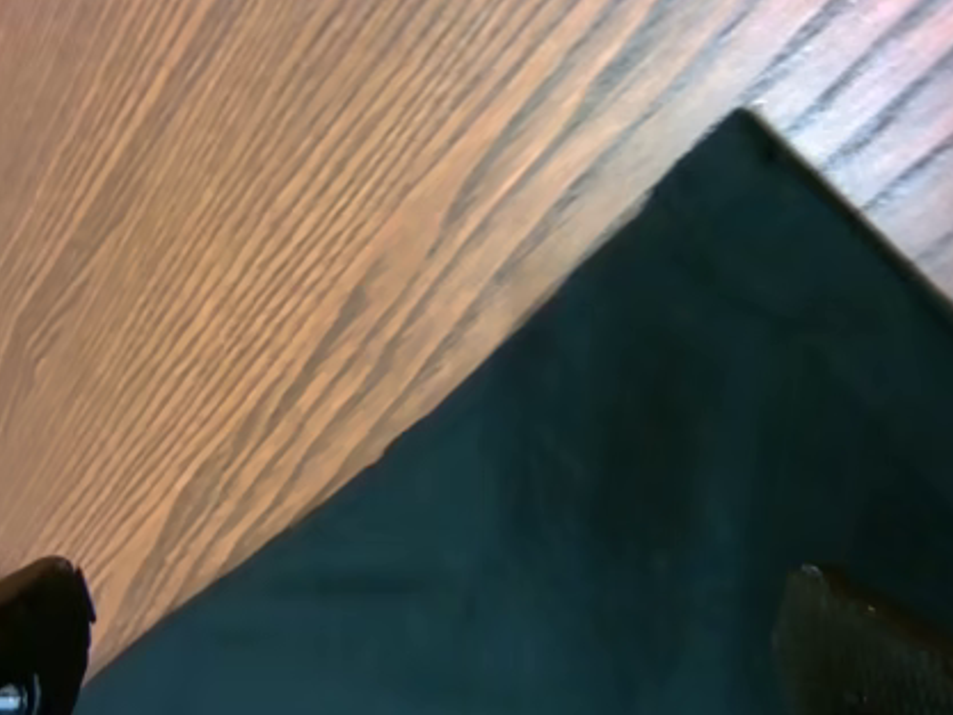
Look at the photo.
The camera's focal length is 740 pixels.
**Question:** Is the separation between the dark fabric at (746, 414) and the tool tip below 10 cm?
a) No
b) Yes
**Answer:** b)

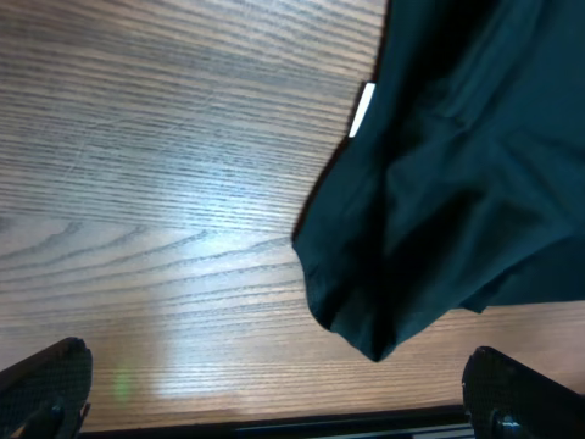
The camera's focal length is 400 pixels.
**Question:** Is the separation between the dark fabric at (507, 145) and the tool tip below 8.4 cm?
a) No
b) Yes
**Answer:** a)

